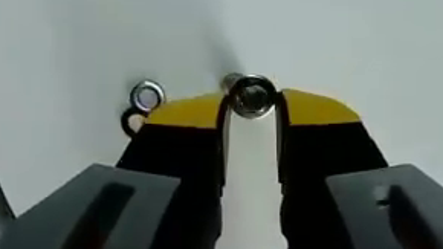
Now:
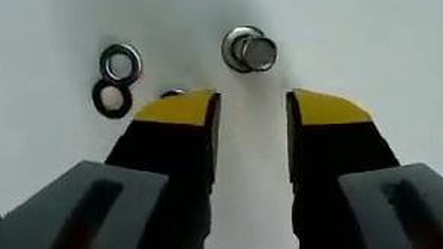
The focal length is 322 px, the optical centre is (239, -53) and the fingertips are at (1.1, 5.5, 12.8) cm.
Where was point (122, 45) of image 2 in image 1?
[149, 83]
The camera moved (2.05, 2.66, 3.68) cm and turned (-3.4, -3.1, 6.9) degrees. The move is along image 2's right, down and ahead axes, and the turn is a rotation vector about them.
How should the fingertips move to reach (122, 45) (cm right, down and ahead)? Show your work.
Match in image 1: (149, 83)
Lens distortion: large, but it has little effect on this depth
With the camera's turn undone = (149, 83) rotated by (3.4, 3.1, -6.9) degrees = (185, 68)
Shift in x = 185 − 122 = 63 px
Pixels from centre = 185 − 239 = -54 px
Depth = (focal length × move right − pixels from centre × move ahead) / shift = (322 × 2.05 − (-54) × 3.68) / 63 = (660.1 − (-198.72)) / 63 = 858.82 / 63 = 13.6 cm
Right of the camera ≈ -5.4 cm
Down from the camera ≈ 4.5 cm
From the fingertips = (right, down, depth) − fingertips = (-5.4, 4.5, 13.6) − (1.1, 5.5, 12.8) = (-6.5, -1.0, 0.8) cm
Between the fingers? no
